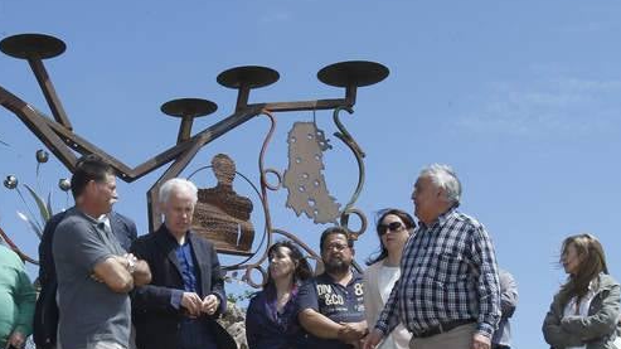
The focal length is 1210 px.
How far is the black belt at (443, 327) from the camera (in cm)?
643.8
